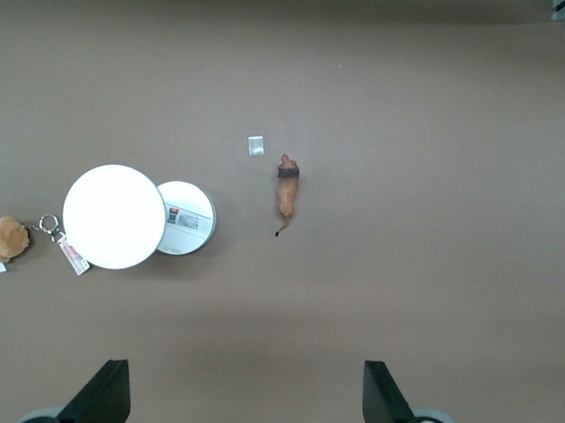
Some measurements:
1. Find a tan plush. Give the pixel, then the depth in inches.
column 1, row 242, 23.9 inches
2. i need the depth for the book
No book in view, so I can't say.
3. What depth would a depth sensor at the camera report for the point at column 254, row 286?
26.1 inches
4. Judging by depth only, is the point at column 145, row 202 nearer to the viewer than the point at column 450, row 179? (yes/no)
Yes
